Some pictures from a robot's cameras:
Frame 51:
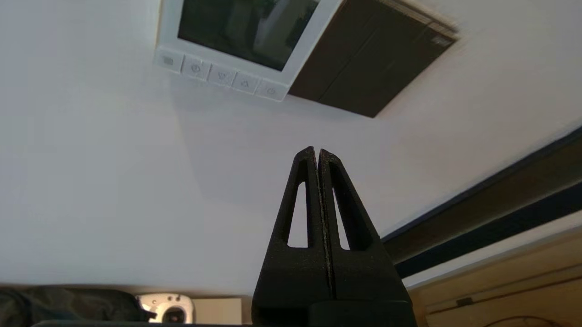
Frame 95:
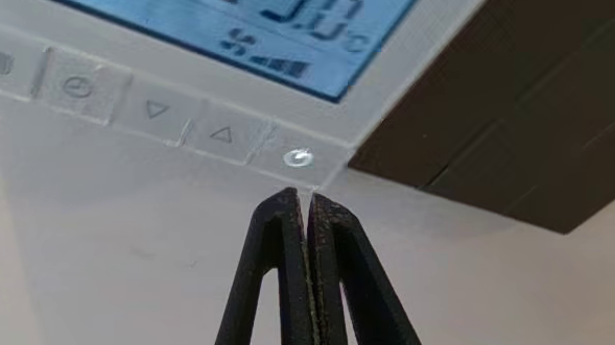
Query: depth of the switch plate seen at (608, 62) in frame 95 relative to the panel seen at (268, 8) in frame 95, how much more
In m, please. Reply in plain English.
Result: Behind the panel seen at (268, 8) in frame 95, at a greater camera distance, sits the switch plate seen at (608, 62) in frame 95, by 0.024 meters.
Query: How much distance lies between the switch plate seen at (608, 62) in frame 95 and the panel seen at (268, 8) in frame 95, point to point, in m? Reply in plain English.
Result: The switch plate seen at (608, 62) in frame 95 and the panel seen at (268, 8) in frame 95 sit about 0.075 meters from each other.
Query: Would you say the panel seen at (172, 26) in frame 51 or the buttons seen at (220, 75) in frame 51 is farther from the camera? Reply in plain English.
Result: As for the panel seen at (172, 26) in frame 51 and the buttons seen at (220, 75) in frame 51, the farther away is the buttons.
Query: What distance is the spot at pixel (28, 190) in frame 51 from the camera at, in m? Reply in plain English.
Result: The distance between the camera and the spot at pixel (28, 190) in frame 51 comes out to 0.295 meters.
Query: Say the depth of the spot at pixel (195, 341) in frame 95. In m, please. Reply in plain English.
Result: The spot at pixel (195, 341) in frame 95 sits 0.243 meters from the camera.
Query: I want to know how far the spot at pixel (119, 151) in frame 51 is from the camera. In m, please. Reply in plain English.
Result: The spot at pixel (119, 151) in frame 51 sits 0.267 meters from the camera.
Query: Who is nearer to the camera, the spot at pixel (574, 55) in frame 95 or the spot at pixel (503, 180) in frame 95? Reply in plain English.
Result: Of the spot at pixel (574, 55) in frame 95 and the spot at pixel (503, 180) in frame 95, the camera is closer to the spot at pixel (574, 55) in frame 95.
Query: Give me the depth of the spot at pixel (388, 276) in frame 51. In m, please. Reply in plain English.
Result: The estimated depth of the spot at pixel (388, 276) in frame 51 from the camera is 0.074 meters.
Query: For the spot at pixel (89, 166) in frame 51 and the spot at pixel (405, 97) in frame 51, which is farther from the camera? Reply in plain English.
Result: Between the spot at pixel (89, 166) in frame 51 and the spot at pixel (405, 97) in frame 51, the greater distance from the camera belongs to the spot at pixel (89, 166) in frame 51.
